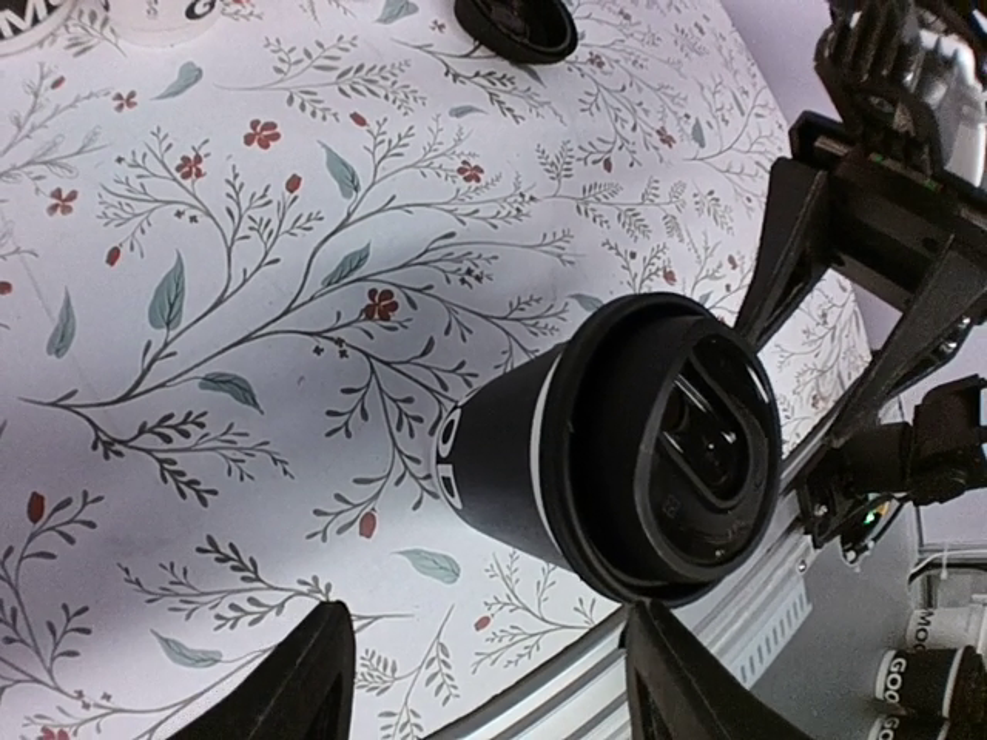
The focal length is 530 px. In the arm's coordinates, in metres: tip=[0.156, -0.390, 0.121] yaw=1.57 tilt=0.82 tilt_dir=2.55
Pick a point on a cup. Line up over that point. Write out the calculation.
Cup: at (619, 458)
Spot straight below the gripper: (339, 549)
Offset right in the picture ≈ 0.029 m
Offset up in the picture ≈ 0.033 m
Picture right, in the arm's axes = (cos(yaw), sin(yaw)) = (cos(1.57), sin(1.57)) = (0.001, 1.000)
Picture up, in the arm's axes = (-sin(yaw), cos(yaw)) = (-1.000, 0.001)
Move = offset right × picture right + offset up × picture up = 0.029 × (0.001, 1.000) + 0.033 × (-1.000, 0.001) = (-0.033, 0.029) m
Goal = tip + move = (0.156, -0.390) + (-0.033, 0.029) = (0.123, -0.361) m
Length of the move = √((-0.033)² + 0.029²) = 0.044 m
Lined up before the move (within 0.02 m)? 0.044 ≥ 0.02, so no
